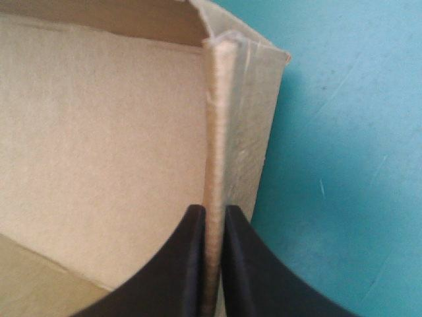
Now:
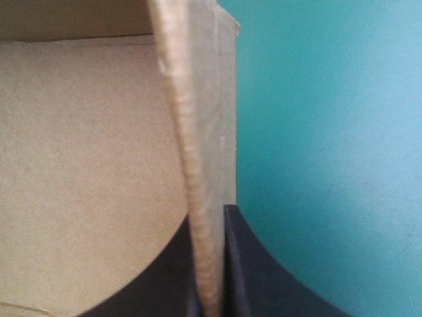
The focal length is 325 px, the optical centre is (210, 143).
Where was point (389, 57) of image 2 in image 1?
out of view
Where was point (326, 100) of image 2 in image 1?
out of view
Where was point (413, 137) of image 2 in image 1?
out of view
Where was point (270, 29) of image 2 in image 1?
out of view
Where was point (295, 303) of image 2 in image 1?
on the gripper
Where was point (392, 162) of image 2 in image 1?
out of view
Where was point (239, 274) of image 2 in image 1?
on the gripper
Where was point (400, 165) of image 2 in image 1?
out of view
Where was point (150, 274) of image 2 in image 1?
on the gripper
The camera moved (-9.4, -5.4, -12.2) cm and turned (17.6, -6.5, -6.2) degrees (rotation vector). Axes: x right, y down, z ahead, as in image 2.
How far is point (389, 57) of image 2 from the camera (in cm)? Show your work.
Same point in image 1: out of view, so can't triangulate
Estimated depth ≈ 35.0 cm
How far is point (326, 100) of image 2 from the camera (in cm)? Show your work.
Same point in image 1: out of view, so can't triangulate
Estimated depth ≈ 36.9 cm
